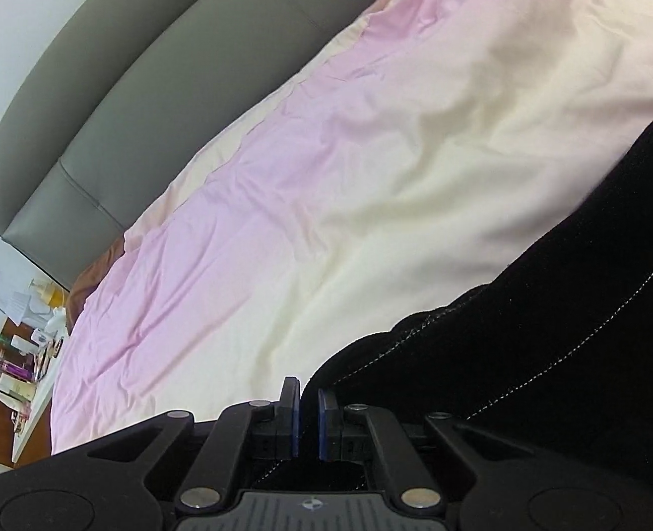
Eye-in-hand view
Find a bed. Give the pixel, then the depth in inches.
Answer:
(360,172), 12 inches
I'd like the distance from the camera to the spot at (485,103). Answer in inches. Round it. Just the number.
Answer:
10
